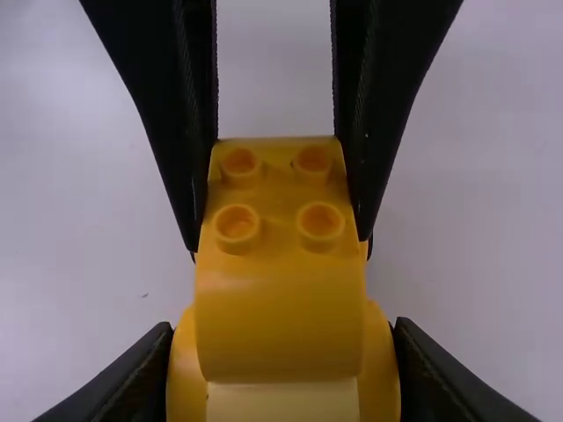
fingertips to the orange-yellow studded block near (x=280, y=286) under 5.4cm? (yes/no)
Yes
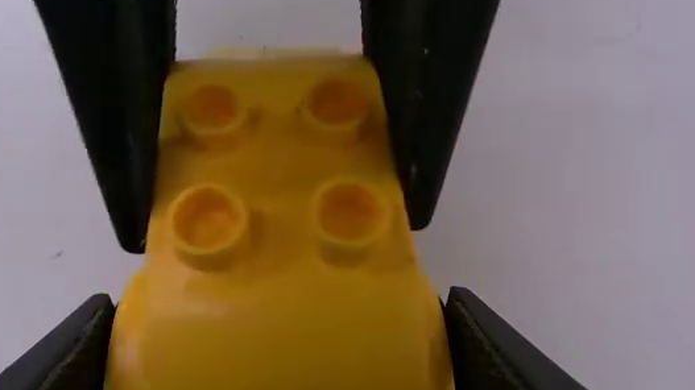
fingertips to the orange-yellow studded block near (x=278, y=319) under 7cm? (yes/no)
Yes
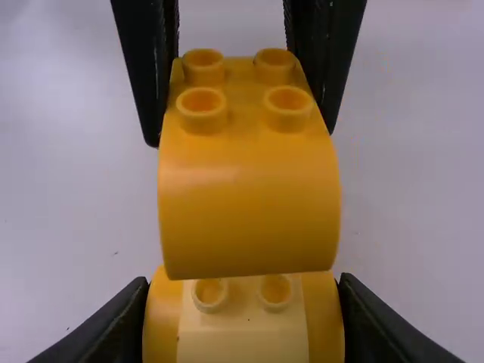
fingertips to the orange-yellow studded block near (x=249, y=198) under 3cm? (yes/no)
No
